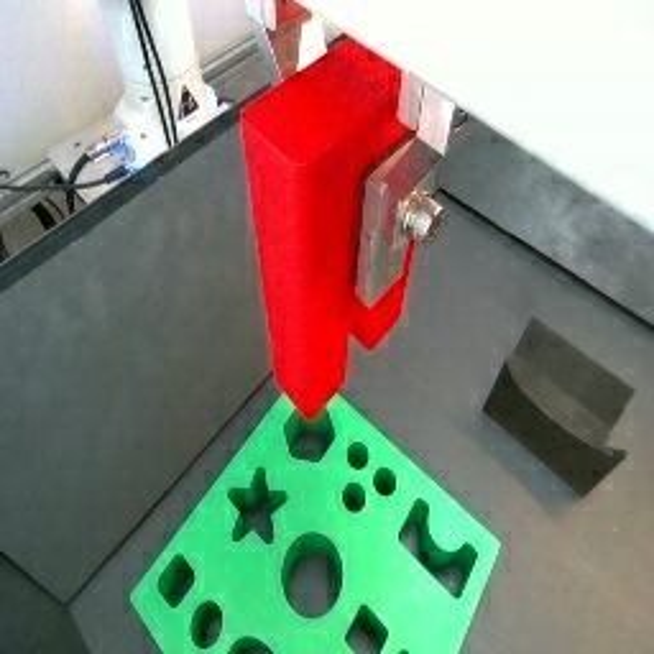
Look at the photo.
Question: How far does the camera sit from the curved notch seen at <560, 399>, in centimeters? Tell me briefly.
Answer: Estimated at 46.5 cm.

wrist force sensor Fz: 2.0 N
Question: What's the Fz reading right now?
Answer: 2.0 N

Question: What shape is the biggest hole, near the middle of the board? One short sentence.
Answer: It's round.

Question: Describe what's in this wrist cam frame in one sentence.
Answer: Red gripper fingers hang over a green board with variously shaped cutouts, with a dark block with a curved face on the grey surface to the right and part of a white robot arm in the background.

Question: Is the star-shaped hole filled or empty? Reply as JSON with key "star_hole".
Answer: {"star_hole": "empty"}

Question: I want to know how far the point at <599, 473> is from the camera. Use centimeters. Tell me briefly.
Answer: It's about 38.5 cm away.

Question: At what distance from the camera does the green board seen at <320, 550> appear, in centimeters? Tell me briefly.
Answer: 38.5 cm.

